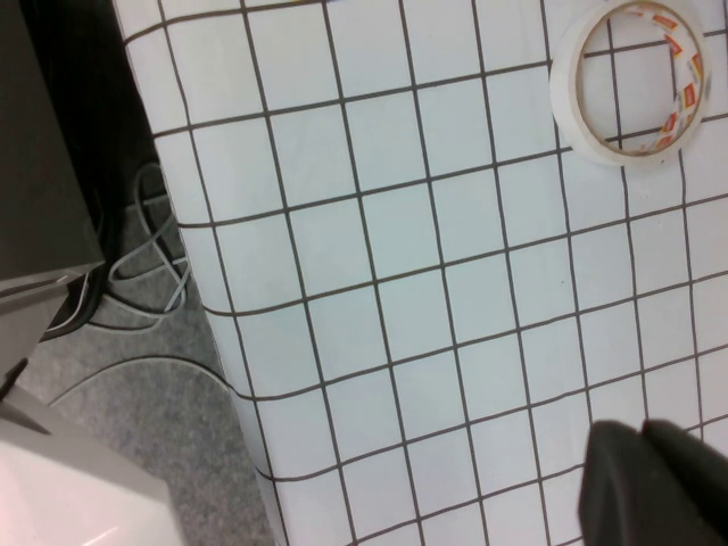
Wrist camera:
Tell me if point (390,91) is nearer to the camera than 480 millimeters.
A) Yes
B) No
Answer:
A)
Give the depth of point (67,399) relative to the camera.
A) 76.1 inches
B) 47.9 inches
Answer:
B)
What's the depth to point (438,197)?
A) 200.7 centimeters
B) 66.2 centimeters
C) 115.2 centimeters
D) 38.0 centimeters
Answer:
D)
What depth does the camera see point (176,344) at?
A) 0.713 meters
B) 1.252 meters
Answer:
B)
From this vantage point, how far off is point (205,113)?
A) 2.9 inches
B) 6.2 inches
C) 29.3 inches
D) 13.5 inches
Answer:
D)
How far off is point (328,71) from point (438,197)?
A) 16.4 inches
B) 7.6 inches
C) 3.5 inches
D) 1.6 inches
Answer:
C)
